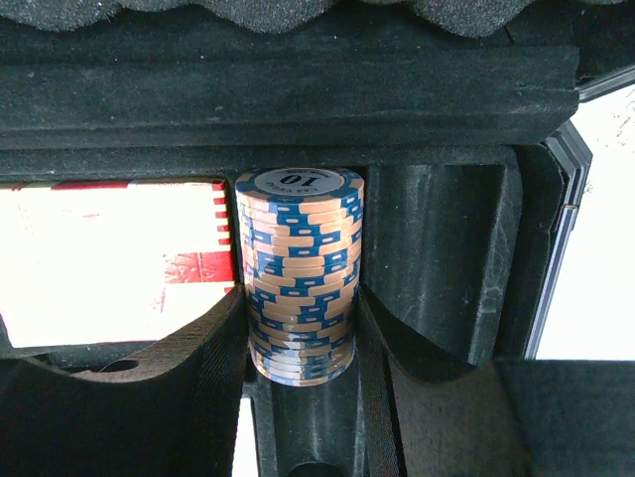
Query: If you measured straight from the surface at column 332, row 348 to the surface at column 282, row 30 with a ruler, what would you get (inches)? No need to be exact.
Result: approximately 4 in
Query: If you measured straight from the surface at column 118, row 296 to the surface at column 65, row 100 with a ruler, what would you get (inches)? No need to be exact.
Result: approximately 3 in
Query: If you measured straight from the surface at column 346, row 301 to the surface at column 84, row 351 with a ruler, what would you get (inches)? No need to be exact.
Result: approximately 5 in
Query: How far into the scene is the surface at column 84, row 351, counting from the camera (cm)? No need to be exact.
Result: approximately 17 cm
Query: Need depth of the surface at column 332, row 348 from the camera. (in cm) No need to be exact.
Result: approximately 13 cm
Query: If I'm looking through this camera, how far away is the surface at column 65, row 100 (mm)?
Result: approximately 88 mm
